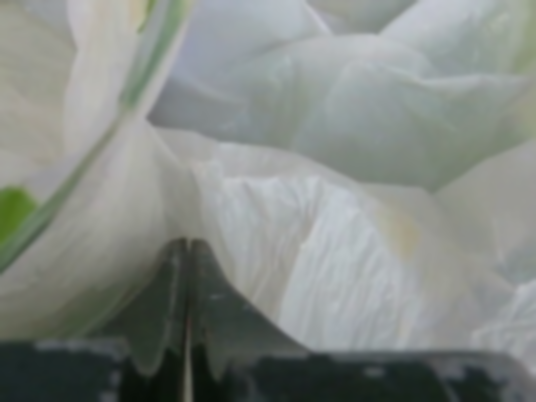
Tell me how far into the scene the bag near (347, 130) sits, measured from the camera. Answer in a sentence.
It's about 18.3 centimetres away.
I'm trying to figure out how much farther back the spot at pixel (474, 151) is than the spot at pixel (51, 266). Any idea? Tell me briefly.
8.3 centimetres, approximately.
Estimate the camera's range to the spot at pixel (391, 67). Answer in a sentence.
The spot at pixel (391, 67) sits about 17.7 centimetres away.
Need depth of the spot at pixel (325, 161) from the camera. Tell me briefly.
Approximately 18.5 centimetres.
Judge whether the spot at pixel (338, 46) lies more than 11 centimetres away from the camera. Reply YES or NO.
YES
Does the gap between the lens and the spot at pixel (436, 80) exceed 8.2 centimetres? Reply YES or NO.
YES
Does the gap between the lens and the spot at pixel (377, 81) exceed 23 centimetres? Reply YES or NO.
NO
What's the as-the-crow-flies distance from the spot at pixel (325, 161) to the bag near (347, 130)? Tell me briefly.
Approximately 1.3 centimetres.
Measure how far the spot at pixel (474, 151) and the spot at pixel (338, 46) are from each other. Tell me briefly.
Looks like 6.2 centimetres.
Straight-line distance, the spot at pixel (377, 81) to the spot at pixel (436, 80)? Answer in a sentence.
I get 2.0 centimetres.
